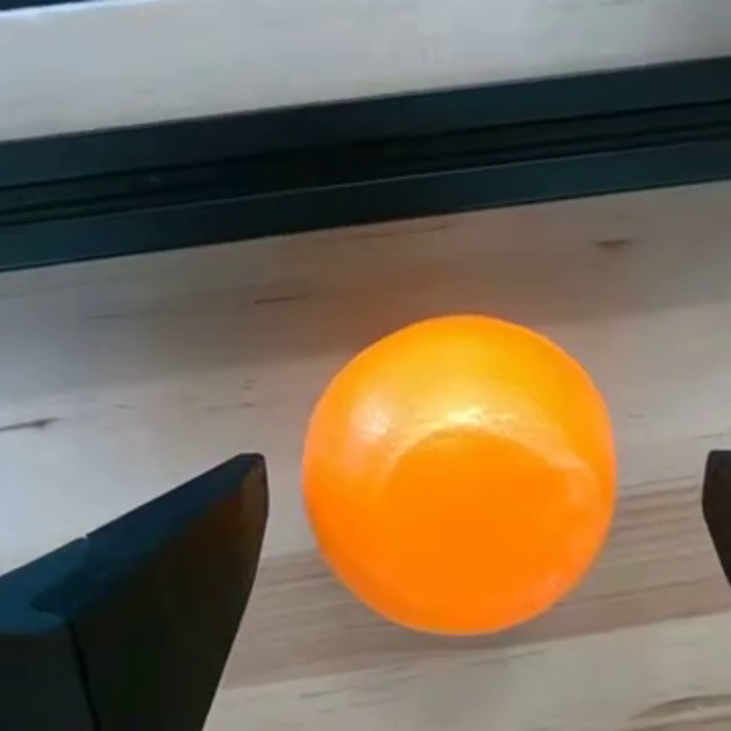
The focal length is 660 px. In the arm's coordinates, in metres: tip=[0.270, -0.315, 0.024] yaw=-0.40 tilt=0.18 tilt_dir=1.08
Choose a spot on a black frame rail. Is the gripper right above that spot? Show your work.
Black frame rail: at (23, 204)
Going straight down, the gripper lands at: (491, 483)
Offset right in the image ≈ -0.081 m
Offset up in the image ≈ 0.045 m
Image right, in the arm's axes = (cos(yaw), sin(yaw)) = (cos(-0.40), sin(-0.40)) = (0.921, -0.389)
Image up, in the arm's axes = (-sin(yaw), cos(yaw)) = (0.389, 0.921)
Move = offset right × image right + offset up × image up = -0.081 × (0.921, -0.389) + 0.045 × (0.389, 0.921) = (-0.057, 0.073) m
New position = tip + move = (0.270, -0.315) + (-0.057, 0.073) = (0.213, -0.242) m
Length of the move = √((-0.057)² + 0.073²) = 0.093 m
Lined up (within 0.02 m)? 0.093 ≥ 0.02, so no
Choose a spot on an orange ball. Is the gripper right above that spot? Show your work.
Orange ball: at (461, 466)
Going straight down, the gripper lands at: (491, 483)
Offset right in the image ≈ -0.007 m
Offset up in the image ≈ 0.008 m
Image right, in the arm's axes = (cos(yaw), sin(yaw)) = (cos(-0.40), sin(-0.40)) = (0.921, -0.389)
Image up, in the arm's axes = (-sin(yaw), cos(yaw)) = (0.389, 0.921)
Move = offset right × image right + offset up × image up = -0.007 × (0.921, -0.389) + 0.008 × (0.389, 0.921) = (-0.003, 0.010) m
New position = tip + move = (0.270, -0.315) + (-0.003, 0.010) = (0.267, -0.305) m
Length of the move = √((-0.003)² + 0.010²) = 0.010 m
Lined up (within 0.02 m)? 0.010 < 0.02, so yes
